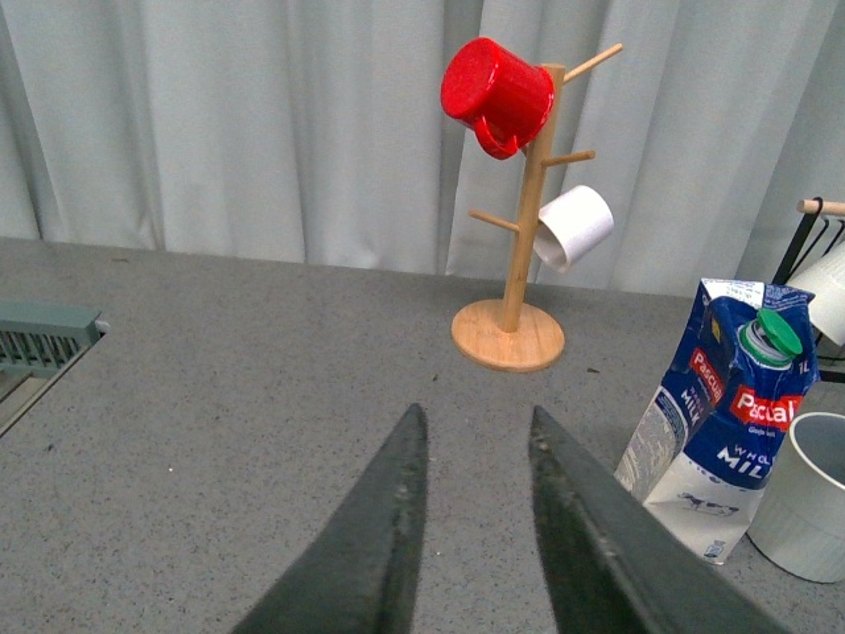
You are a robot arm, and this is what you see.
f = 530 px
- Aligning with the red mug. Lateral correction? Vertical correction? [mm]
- right 52 mm / up 17 mm
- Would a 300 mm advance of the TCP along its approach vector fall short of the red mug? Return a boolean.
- true
